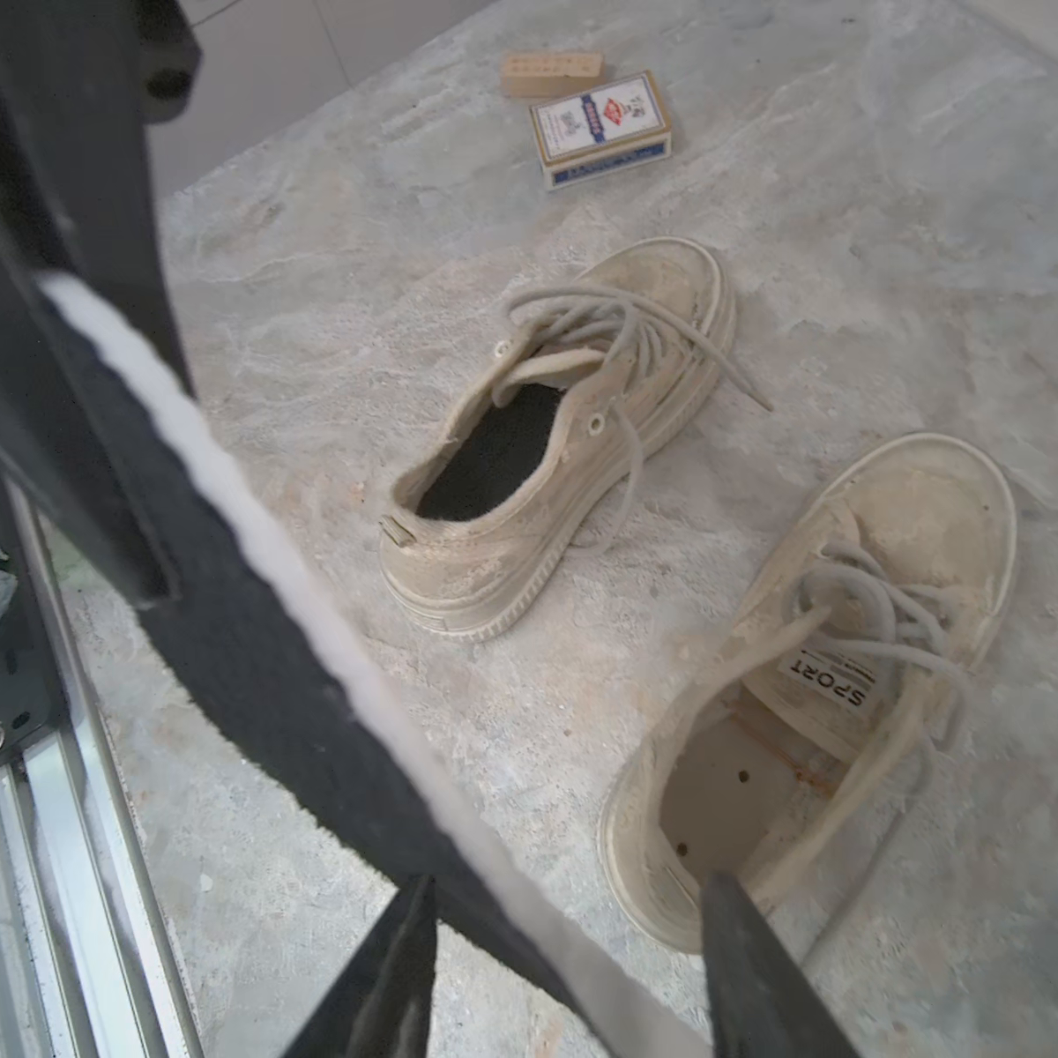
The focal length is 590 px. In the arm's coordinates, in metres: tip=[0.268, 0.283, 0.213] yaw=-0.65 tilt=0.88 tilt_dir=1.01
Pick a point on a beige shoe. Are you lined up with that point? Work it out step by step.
Beige shoe: at (799, 714)
Spot straight below the gripper: (608, 863)
Offset right in the image ≈ 0.081 m
Offset up in the image ≈ 0.053 m
Image right, in the arm's axes = (cos(yaw), sin(yaw)) = (cos(-0.65), sin(-0.65)) = (0.796, -0.605)
Image up, in the arm's axes = (-sin(yaw), cos(yaw)) = (0.605, 0.796)
Move = offset right * image right + offset up * image up = 0.081 * (0.796, -0.605) + 0.053 * (0.605, 0.796) = (0.097, -0.007) m
Goal = tip + move = (0.268, 0.283) + (0.097, -0.007) = (0.365, 0.276) m
Length of the move = sqrt(0.097^2 + (-0.007)^2) = 0.097 m
Lined up (within 0.02 m)? 0.097 >= 0.02, so no
